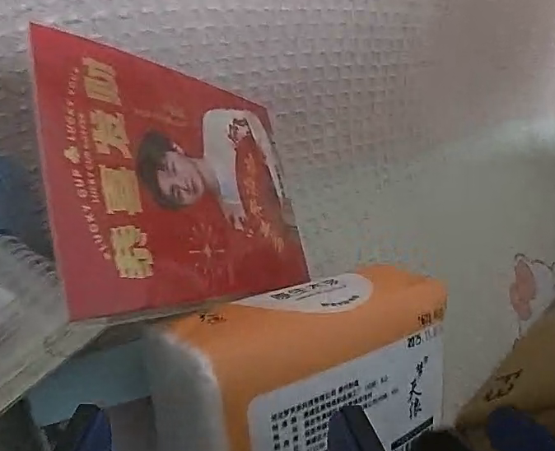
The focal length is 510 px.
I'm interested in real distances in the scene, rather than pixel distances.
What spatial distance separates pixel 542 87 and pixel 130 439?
44.5 centimetres

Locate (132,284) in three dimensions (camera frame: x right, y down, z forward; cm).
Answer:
(-4.0, 1.6, 13.6)

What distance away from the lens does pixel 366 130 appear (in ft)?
0.976

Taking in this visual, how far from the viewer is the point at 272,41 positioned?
225 mm

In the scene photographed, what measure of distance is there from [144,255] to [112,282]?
0.054ft

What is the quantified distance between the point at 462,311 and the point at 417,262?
0.045 m

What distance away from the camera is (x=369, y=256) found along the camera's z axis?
27.6 centimetres

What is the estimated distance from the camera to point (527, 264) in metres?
0.364

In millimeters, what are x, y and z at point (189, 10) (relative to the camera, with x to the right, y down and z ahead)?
(-33, -86, 187)

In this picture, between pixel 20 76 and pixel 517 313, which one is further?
pixel 517 313

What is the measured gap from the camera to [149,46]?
0.186 metres

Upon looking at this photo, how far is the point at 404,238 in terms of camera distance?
0.976ft

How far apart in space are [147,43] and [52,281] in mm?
106

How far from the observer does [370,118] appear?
296mm

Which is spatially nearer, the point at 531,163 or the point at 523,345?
the point at 523,345

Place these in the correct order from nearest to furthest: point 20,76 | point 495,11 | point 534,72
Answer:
point 20,76
point 495,11
point 534,72

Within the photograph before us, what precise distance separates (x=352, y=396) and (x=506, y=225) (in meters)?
0.278

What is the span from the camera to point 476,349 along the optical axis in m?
0.294

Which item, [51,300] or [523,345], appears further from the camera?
[523,345]

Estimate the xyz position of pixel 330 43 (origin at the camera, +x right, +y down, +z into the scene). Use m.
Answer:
(0.028, -0.093, 0.247)

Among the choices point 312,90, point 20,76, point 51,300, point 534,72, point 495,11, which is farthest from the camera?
point 534,72

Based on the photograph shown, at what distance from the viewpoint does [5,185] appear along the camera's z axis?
166 millimetres

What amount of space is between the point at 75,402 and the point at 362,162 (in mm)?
218
